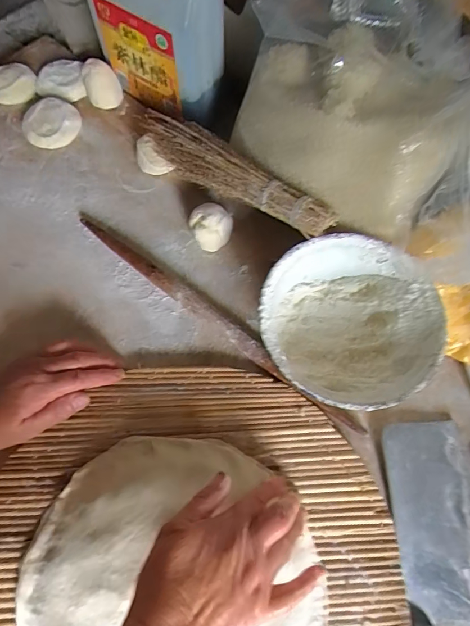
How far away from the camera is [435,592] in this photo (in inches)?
14.65

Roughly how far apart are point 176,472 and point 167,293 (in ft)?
0.611

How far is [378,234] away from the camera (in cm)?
43.0

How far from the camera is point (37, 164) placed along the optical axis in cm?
53.5

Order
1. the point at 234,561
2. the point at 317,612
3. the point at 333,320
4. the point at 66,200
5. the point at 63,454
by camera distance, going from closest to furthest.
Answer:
the point at 234,561, the point at 317,612, the point at 63,454, the point at 333,320, the point at 66,200

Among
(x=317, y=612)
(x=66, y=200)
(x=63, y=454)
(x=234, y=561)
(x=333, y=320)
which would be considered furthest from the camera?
(x=66, y=200)

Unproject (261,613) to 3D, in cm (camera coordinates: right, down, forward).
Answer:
(1.9, 21.9, 29.8)

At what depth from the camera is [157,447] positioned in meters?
0.393

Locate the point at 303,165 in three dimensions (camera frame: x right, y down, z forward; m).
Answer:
(0.070, -0.151, 0.420)

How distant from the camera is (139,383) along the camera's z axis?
0.422 meters

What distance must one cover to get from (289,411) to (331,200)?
219 millimetres

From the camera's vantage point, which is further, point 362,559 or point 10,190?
point 10,190

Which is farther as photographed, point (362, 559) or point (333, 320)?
point (333, 320)

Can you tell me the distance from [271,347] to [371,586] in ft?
0.737

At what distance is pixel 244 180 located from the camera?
442 mm

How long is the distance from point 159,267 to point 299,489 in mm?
273

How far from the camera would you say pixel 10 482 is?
0.386m

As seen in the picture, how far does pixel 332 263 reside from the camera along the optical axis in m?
0.447

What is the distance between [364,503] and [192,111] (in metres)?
0.496

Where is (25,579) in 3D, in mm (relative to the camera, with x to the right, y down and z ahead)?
(-177, 226, 348)

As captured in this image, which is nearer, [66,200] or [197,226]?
[197,226]

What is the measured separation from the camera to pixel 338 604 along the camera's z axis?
35.2 cm

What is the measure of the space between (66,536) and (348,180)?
0.416 meters
